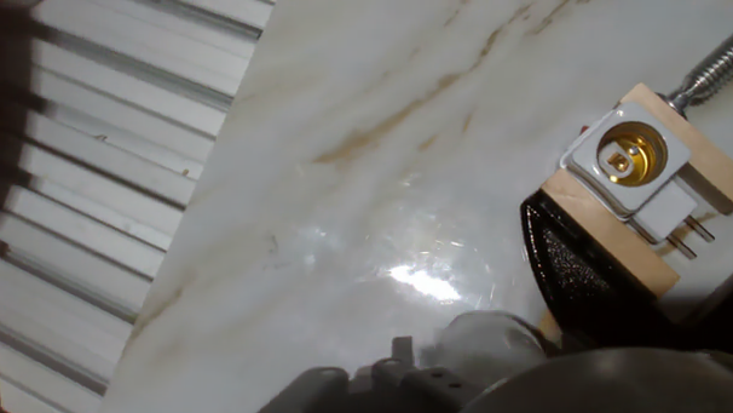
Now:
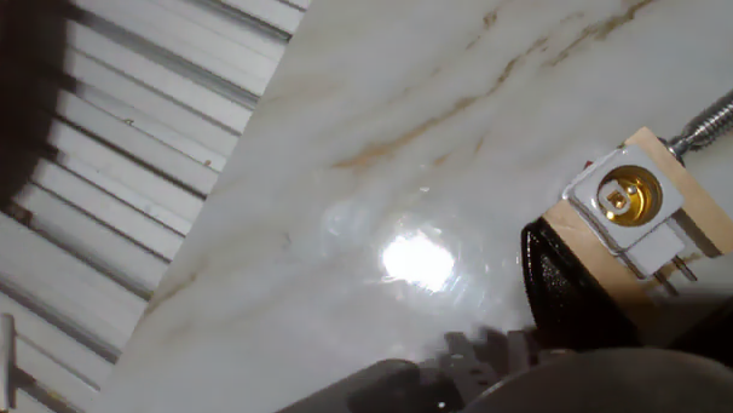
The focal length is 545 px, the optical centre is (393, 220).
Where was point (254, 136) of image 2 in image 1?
[230, 138]
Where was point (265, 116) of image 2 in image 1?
[240, 117]
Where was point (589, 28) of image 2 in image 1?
out of view
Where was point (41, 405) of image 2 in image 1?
out of view
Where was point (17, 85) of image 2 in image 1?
out of view
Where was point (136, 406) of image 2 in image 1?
out of view
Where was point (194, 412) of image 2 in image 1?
out of view
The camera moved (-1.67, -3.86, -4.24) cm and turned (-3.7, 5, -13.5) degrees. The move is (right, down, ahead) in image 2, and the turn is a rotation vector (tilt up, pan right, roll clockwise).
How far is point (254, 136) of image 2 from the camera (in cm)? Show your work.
In image 1: (230, 138)
Lens distortion: small
With the camera's turn undone = (230, 138) rotated by (3.7, -5, 13.5) degrees = (204, 56)
Shift in y = 56 − 136 = -80 px
Pixels from centre = 56 − 220 = -164 px
Depth = (focal length × move down − pixels from centre × move ahead) ÷ shift = (545 × (-3.86) − (-164) × (-4.24)) ÷ (-80) = (-2103.7 − 695.36) ÷ (-80) = -2799.06 ÷ (-80) = 35.0 cm
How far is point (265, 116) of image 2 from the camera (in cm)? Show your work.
In image 1: (240, 117)
Lens distortion: small
With the camera's turn undone = (240, 117) rotated by (3.7, -5, 13.5) degrees = (219, 37)
Shift in y = 37 − 116 = -79 px
Pixels from centre = 37 − 220 = -183 px
Depth = (focal length × move down − pixels from centre × move ahead) ÷ shift = (545 × (-3.86) − (-183) × (-4.24)) ÷ (-79) = (-2103.7 − 775.92) ÷ (-79) = -2879.62 ÷ (-79) = 36.5 cm
